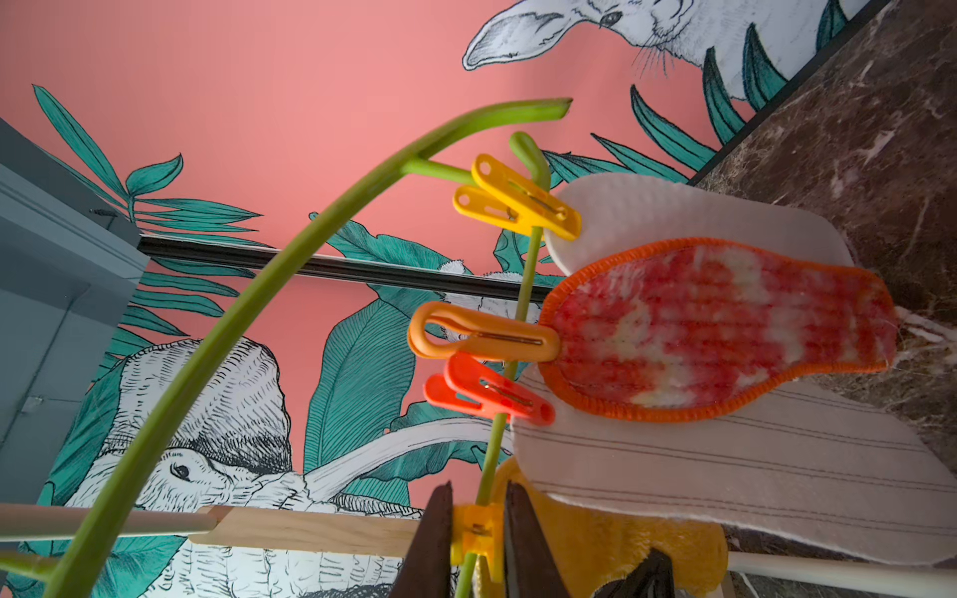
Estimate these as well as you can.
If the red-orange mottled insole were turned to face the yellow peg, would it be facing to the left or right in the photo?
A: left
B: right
A: left

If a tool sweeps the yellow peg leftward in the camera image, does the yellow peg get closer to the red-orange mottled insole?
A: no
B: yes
A: no

